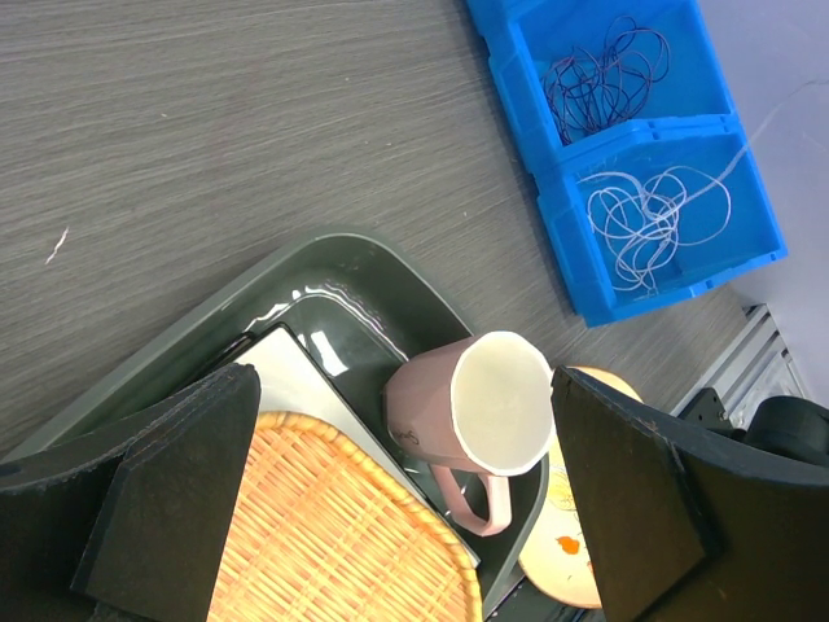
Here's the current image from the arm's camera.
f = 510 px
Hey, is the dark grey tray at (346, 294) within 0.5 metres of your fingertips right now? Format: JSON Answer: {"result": true}
